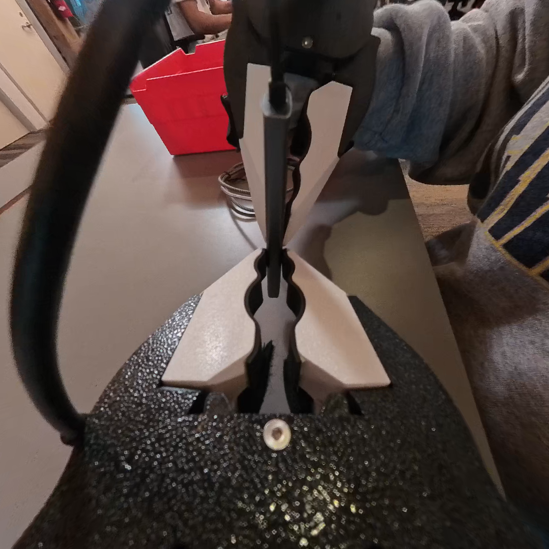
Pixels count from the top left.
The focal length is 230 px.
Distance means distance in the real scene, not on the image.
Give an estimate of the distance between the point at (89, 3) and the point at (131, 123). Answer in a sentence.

From the point at (89, 3) to the point at (131, 123) it is 502.9 centimetres.

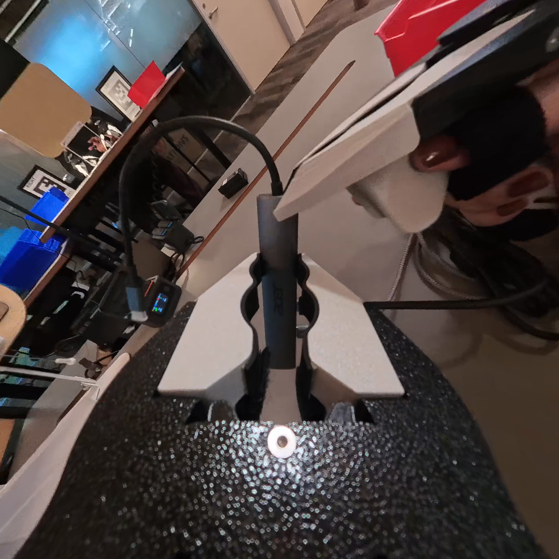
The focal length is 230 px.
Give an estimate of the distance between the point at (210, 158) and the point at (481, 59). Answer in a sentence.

From the point at (210, 158) to the point at (481, 59) it is 369.0 centimetres.

